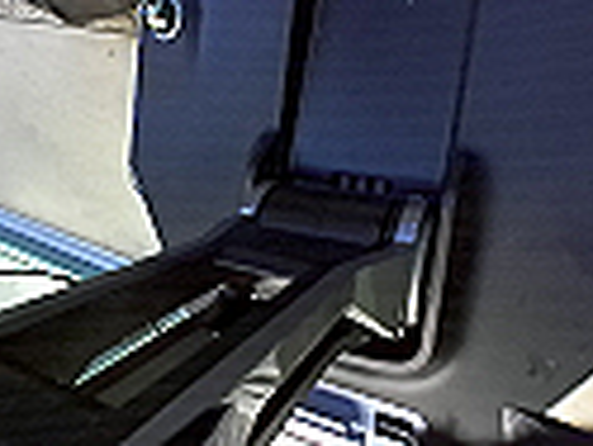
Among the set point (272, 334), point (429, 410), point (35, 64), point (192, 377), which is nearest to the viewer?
point (192, 377)

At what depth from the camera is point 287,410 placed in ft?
0.80

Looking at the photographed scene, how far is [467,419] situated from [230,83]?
1.455ft

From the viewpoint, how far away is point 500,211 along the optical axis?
378 mm

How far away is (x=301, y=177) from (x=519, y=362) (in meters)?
0.30

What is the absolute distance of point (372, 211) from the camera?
365mm

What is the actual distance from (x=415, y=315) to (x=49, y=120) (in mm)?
1219

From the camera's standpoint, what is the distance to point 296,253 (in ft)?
1.07

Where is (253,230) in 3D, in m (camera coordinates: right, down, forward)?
(-0.036, 0.006, 0.364)

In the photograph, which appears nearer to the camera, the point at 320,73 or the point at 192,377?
the point at 192,377

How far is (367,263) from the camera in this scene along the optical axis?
0.29 metres

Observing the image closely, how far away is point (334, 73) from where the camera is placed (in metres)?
0.48

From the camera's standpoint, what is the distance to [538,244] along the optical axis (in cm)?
37.0

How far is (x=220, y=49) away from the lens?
502mm

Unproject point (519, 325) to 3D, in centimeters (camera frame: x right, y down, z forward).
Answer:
(20.3, 9.3, 38.3)

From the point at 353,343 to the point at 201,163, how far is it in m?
0.32

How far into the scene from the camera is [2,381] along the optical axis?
15.6 cm

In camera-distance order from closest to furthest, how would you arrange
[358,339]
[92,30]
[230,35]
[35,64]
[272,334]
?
[272,334]
[358,339]
[230,35]
[92,30]
[35,64]

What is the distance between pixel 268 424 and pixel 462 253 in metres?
0.24

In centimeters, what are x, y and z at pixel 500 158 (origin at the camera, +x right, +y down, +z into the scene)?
(18.2, -5.7, 37.5)

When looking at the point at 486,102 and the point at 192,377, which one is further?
the point at 486,102

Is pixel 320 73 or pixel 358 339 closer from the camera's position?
pixel 358 339

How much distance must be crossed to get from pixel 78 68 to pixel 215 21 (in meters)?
0.78
